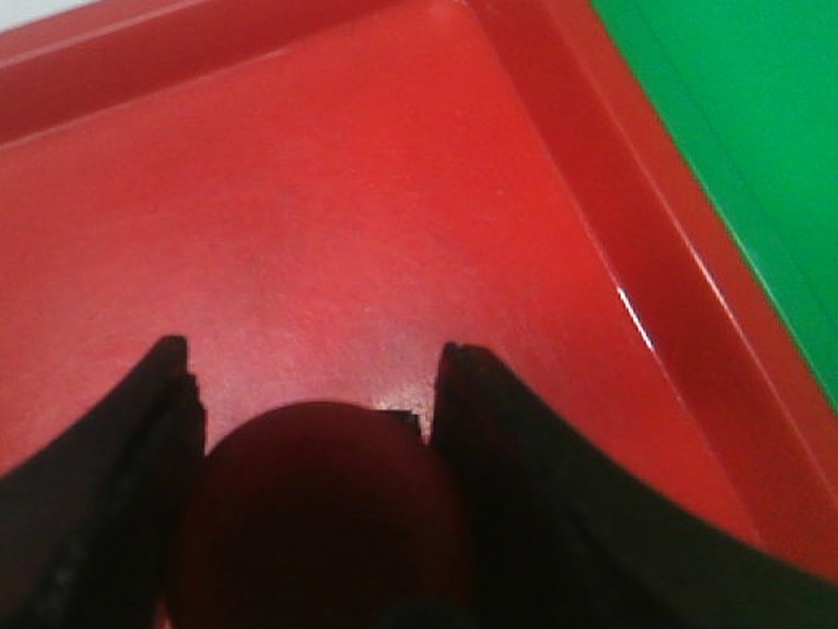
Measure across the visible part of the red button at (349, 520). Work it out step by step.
True size ≈ 3.6 cm
Edges: (183, 520), (462, 520)
Size in pixels = 462 - 183 = 279 px
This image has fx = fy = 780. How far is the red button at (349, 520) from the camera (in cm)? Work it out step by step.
Depth = focal length · true size / size in pixels = 780 · 3.6 / 279 = 10.1 cm
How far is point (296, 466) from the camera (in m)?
0.098
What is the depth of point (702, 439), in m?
0.241
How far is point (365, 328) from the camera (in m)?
0.251
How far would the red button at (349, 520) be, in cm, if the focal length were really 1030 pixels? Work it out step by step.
Depth = focal length · true size / size in pixels = 1030 · 3.6 / 279 = 13.3 cm
